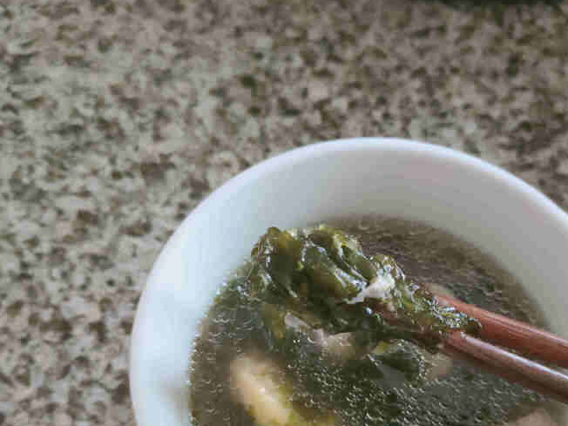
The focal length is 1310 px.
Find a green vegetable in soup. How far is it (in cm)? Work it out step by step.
Location: (343, 290)
Edge pixels: (253, 260), (474, 332)
Size in pixels = √((474 - 253)² + (332 - 260)²) = 232 px
Actual size ≈ 5.2 cm
Depth = focal length × actual size / size in pixels = 1310 × 5.2 / 232 = 29.4 cm
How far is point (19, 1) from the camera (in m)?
0.392
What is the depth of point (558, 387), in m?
0.282
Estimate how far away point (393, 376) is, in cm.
31.9
